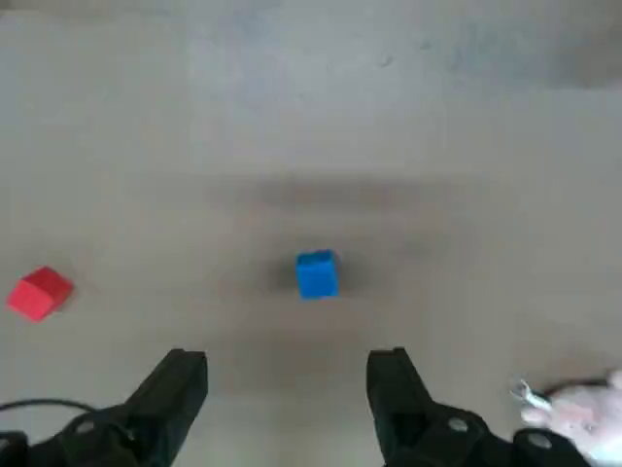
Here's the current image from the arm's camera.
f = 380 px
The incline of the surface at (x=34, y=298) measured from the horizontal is 5°.
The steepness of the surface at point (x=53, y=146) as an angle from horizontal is 0°.
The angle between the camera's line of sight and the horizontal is 74°.
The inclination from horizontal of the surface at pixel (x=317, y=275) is 1°.
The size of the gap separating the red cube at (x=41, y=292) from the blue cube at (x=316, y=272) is 240 millimetres.
